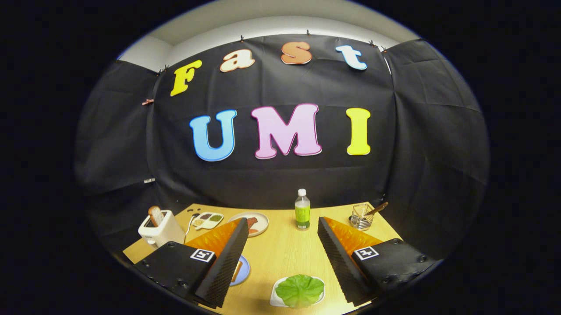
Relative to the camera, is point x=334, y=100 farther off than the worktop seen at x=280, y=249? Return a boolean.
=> True
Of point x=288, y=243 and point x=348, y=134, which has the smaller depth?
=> Point x=288, y=243
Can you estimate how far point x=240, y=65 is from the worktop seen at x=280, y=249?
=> 45.4 inches
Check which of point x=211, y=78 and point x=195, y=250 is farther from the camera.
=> Point x=211, y=78
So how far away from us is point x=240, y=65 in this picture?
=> 27.4 inches
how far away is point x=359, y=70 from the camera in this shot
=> 26.5 inches
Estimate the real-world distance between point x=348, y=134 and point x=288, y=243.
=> 27.6 inches
